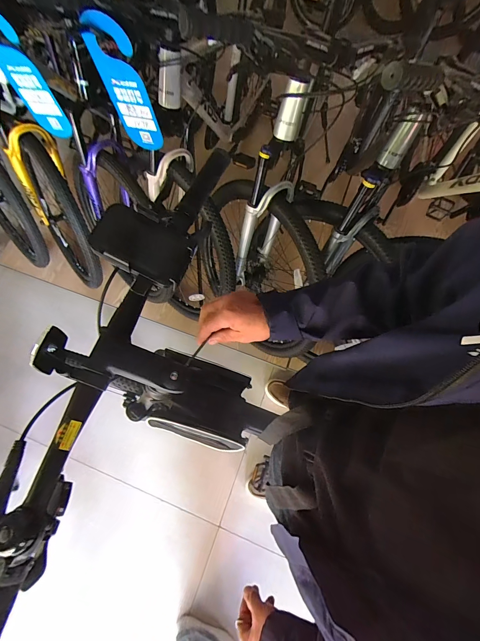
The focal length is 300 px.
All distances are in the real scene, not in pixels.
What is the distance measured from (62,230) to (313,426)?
1422 mm

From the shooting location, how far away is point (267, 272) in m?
1.102

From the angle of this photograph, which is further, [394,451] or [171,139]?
[171,139]

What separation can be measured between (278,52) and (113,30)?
28.9cm

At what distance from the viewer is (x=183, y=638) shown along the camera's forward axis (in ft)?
3.436

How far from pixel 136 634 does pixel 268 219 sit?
64.79 inches

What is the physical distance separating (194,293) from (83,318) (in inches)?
26.65

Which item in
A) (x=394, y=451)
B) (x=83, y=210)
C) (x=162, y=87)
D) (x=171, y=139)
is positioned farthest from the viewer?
(x=171, y=139)

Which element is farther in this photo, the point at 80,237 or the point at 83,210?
the point at 83,210

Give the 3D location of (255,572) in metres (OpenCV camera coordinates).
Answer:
(0.057, 0.954, 1.164)

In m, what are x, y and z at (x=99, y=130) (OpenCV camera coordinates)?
(-0.648, -0.875, 1.377)

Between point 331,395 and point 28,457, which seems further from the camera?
point 28,457

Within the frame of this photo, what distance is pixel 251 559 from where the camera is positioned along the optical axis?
46.39 inches

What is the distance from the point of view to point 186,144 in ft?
3.008

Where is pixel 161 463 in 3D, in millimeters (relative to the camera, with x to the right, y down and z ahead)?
(-336, 610, 1308)

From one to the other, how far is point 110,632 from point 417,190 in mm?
2117

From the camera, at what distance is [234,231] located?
3.781 ft

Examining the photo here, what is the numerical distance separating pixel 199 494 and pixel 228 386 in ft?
2.976

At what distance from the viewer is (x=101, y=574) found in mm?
1259

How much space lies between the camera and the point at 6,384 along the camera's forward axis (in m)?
1.449

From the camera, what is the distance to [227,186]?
1001 millimetres

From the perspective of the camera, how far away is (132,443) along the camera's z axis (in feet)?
4.370

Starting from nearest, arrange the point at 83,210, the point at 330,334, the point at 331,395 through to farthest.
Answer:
1. the point at 331,395
2. the point at 330,334
3. the point at 83,210
